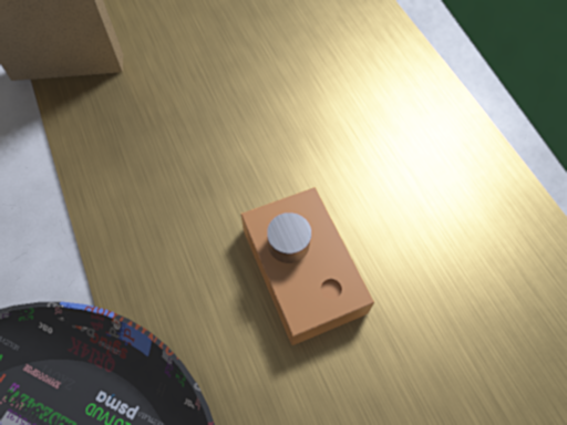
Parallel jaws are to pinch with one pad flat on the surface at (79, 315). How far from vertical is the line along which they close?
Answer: Approx. 55 deg.
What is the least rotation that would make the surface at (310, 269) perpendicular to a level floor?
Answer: Approx. 90 deg.
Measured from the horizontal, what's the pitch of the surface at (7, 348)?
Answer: Approx. 40 deg.
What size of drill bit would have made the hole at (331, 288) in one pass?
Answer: Approx. 1 cm.
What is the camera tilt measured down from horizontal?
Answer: Approx. 63 deg.
